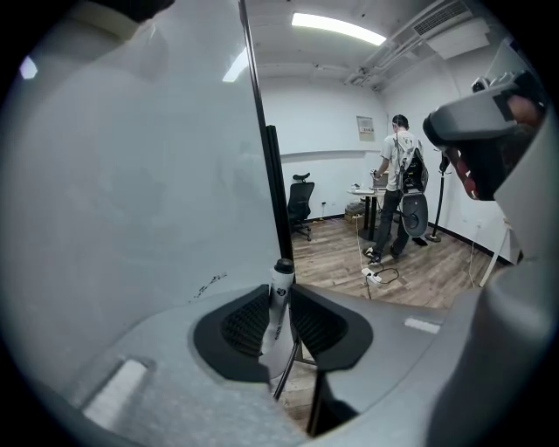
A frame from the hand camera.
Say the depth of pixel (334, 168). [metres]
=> 2.5 m
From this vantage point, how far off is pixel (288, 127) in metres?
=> 2.2 m
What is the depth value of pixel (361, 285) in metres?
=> 1.2 m
